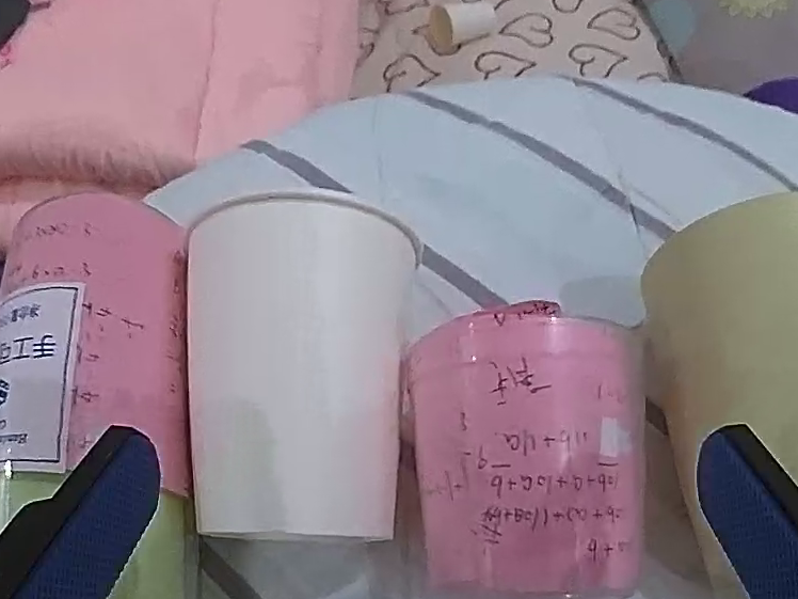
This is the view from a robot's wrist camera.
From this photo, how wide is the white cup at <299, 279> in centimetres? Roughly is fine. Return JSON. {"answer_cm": 5}
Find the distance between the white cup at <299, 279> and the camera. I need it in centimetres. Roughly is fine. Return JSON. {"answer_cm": 16}
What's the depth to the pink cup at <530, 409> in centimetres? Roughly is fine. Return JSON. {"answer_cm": 14}
